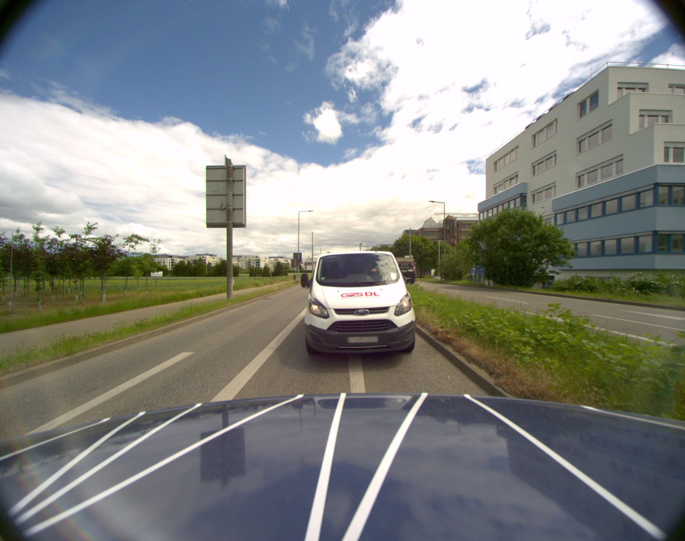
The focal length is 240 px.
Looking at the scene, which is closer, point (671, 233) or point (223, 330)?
point (223, 330)

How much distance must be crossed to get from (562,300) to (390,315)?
13322mm

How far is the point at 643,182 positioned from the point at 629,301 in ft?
55.4

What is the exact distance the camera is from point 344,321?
3633 mm

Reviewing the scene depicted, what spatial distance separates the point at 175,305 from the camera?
54.6ft

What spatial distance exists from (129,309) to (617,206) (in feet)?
124

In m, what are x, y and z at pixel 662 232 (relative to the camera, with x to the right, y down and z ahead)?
(24.68, -3.13, 18.61)

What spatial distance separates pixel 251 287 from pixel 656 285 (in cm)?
3638

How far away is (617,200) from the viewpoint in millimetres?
21095

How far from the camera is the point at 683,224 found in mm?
18484

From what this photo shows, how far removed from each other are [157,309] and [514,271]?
23.7 meters

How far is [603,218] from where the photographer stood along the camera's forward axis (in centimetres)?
2210

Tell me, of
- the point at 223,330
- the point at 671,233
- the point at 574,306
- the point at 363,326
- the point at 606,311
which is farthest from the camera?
the point at 671,233

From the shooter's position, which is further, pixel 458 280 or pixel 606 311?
pixel 458 280

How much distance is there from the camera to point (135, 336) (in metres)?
6.04

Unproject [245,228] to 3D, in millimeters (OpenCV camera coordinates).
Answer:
(-5503, -2526, 13455)

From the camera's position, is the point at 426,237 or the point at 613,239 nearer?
the point at 613,239

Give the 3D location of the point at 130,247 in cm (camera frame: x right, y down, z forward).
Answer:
(-1738, -212, 1963)

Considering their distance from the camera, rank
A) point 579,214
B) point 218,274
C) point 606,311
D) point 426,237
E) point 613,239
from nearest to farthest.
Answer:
point 606,311, point 613,239, point 579,214, point 218,274, point 426,237

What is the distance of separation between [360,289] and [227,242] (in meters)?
11.1

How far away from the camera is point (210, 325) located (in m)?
7.76

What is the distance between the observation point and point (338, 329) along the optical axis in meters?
3.56

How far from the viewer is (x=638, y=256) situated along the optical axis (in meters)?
19.5
